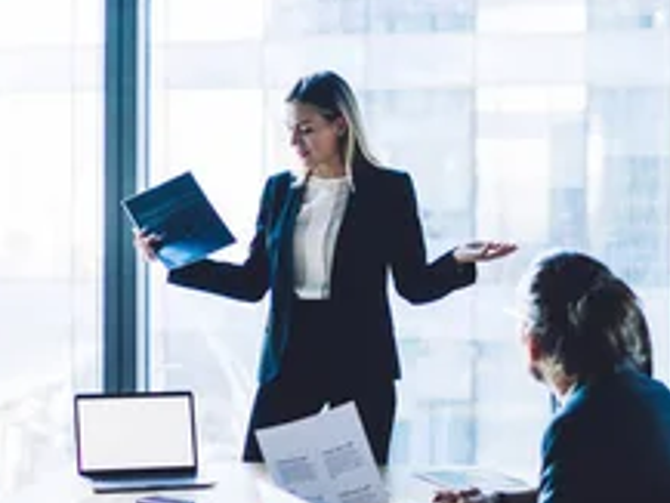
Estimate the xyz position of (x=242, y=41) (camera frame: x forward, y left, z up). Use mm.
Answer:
(4172, 265, 604)

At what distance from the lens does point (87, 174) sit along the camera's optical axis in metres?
4.23

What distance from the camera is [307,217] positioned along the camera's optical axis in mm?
3634

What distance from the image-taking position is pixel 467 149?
13.7 feet

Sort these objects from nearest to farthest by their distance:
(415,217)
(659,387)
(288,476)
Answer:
(659,387)
(288,476)
(415,217)

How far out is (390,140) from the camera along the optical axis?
4180mm

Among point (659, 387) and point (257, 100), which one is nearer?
point (659, 387)

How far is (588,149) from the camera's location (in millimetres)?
4101

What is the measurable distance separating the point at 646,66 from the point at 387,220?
973 millimetres

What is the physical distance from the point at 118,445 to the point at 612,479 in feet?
4.68

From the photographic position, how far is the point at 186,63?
4.20m

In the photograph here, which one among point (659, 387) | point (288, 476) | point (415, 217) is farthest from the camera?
point (415, 217)

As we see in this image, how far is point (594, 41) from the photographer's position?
4.07m

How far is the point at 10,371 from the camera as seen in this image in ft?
14.3

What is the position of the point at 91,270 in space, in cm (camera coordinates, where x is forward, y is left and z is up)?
(424, 70, -5)

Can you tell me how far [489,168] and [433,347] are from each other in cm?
55

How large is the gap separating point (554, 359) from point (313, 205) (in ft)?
4.92

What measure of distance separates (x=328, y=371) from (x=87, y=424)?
66cm

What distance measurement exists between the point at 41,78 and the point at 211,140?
1.73ft

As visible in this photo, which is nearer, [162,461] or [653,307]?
[162,461]

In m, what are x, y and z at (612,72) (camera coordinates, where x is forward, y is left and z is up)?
(4.07, -0.79, 0.51)

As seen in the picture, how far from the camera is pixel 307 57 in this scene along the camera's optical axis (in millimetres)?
4158

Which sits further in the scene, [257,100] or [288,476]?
[257,100]
